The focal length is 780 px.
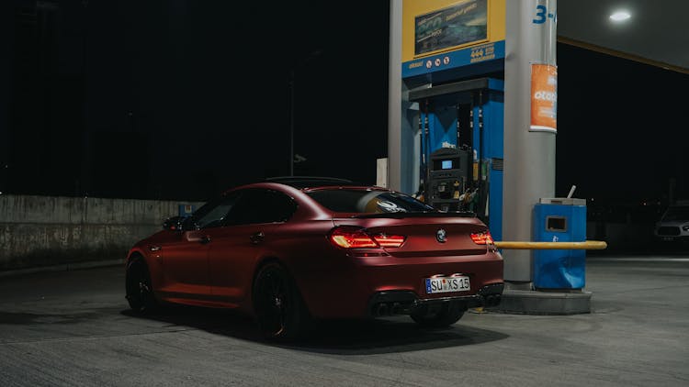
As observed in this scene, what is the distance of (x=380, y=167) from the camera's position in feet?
41.6

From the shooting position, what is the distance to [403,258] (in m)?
6.43

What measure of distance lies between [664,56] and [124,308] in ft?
41.3

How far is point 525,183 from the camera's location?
374 inches

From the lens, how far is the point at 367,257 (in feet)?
20.7

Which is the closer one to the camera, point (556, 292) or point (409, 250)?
point (409, 250)

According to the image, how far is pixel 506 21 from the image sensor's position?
32.1 ft

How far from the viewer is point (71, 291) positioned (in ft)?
40.6

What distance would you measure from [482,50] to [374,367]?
5.64 m

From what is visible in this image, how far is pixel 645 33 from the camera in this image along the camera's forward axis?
14602 mm

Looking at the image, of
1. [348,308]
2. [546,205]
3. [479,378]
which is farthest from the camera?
[546,205]

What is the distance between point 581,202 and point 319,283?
167 inches

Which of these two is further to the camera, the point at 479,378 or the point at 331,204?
the point at 331,204

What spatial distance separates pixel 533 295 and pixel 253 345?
3.70 meters

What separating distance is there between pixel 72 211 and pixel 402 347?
15.1 meters

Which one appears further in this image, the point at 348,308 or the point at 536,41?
the point at 536,41

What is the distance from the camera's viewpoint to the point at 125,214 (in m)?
21.6

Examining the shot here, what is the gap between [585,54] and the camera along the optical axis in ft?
119

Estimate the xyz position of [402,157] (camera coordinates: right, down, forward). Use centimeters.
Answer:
(86, -53, 1155)

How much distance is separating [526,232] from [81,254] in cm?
1391

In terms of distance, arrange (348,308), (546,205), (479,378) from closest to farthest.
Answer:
(479,378)
(348,308)
(546,205)

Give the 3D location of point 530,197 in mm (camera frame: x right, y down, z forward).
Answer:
(2246, 50, 9477)

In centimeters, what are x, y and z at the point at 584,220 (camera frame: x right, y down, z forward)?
(284, 32, 927)
